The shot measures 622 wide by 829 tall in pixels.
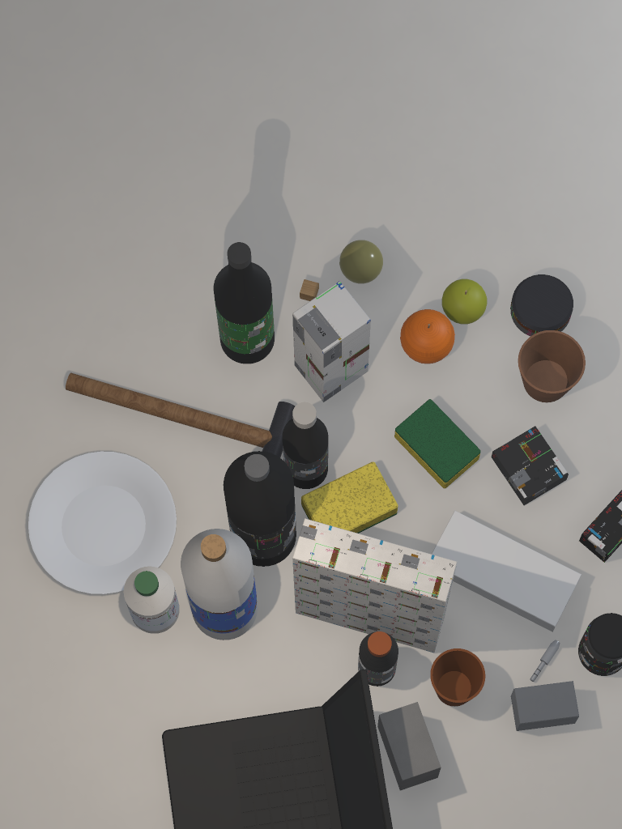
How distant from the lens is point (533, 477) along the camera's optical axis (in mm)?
2852

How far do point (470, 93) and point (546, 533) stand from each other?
665mm

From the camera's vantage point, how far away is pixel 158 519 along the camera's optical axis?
285.4 cm

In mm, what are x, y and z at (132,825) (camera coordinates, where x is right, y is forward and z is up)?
(-230, 2734, -530)

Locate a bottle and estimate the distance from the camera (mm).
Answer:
(244,308), 2752 mm

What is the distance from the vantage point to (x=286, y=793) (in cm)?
273.3

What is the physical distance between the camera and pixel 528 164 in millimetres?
3032

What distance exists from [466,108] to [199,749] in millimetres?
999

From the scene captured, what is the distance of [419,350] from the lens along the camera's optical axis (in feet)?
9.46

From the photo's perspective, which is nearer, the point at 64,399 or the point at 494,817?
the point at 494,817

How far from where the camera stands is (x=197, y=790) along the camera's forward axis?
8.976 feet

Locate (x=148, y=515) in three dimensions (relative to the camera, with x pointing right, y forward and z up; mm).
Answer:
(-219, 2861, -136)

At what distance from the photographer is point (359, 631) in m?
2.81

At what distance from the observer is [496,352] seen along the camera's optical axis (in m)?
2.94

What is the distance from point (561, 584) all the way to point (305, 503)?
35.5 cm

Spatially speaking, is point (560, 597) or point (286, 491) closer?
point (286, 491)

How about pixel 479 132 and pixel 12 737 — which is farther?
pixel 479 132

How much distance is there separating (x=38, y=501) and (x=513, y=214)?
781mm
